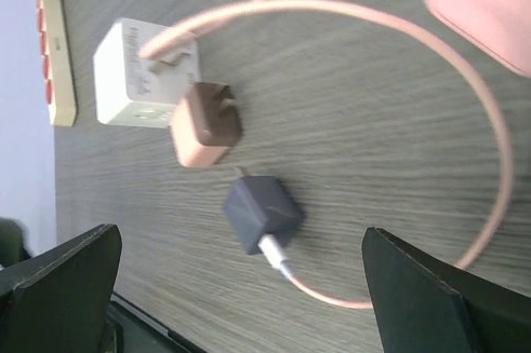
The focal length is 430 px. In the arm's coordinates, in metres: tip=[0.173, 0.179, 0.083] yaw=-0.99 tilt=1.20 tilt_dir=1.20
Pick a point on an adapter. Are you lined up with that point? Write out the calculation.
Adapter: at (138, 91)
Where the gripper would land if lowered straight down: (371, 228)
Gap right in the image ≈ -0.150 m
Gap up in the image ≈ 0.082 m
Image right, in the arm's axes = (cos(yaw), sin(yaw)) = (cos(-0.99), sin(-0.99)) = (0.549, -0.836)
Image up, in the arm's axes = (-sin(yaw), cos(yaw)) = (0.836, 0.549)
Move = gap right × image right + gap up × image up = -0.150 × (0.549, -0.836) + 0.082 × (0.836, 0.549) = (-0.014, 0.170) m
Goal = tip + move = (0.173, 0.179) + (-0.014, 0.170) = (0.159, 0.349) m
Distance to move = √((-0.014)² + 0.170²) = 0.171 m
Lined up (within 0.02 m)? 0.171 ≥ 0.02, so no
